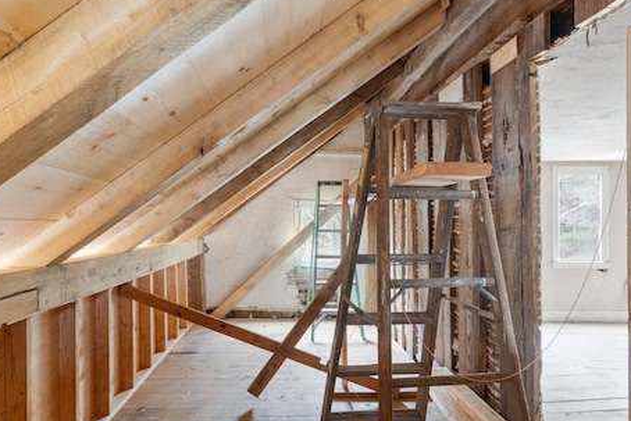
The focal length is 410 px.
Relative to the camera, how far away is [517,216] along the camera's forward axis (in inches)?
75.0

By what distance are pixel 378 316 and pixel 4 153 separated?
1297 millimetres

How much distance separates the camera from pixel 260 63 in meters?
1.41

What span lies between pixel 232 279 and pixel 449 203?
3.91 meters

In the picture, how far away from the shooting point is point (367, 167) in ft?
6.10

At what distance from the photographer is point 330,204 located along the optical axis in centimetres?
482

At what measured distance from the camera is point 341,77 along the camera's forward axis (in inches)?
86.0

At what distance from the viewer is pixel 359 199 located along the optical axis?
189 centimetres

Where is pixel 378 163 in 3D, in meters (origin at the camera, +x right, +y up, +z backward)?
(0.25, 0.19, -1.70)

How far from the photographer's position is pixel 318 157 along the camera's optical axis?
17.8ft

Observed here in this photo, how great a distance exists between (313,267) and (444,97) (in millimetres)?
2200

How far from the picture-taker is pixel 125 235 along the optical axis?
2.40m

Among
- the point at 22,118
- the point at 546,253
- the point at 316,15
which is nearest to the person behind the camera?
the point at 22,118

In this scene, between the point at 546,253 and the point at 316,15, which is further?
the point at 546,253

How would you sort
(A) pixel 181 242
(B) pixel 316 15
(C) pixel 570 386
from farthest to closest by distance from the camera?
(A) pixel 181 242
(C) pixel 570 386
(B) pixel 316 15

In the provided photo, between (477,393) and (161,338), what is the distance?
109 inches

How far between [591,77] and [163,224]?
2.89 m

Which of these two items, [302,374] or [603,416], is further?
[302,374]

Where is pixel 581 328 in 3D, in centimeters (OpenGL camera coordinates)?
(314, -142, -496)

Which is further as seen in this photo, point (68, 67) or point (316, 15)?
point (316, 15)

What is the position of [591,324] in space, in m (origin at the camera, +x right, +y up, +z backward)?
(3.41, -1.43, -5.20)

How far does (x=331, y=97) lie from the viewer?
7.18 ft

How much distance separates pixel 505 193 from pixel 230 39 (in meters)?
1.48
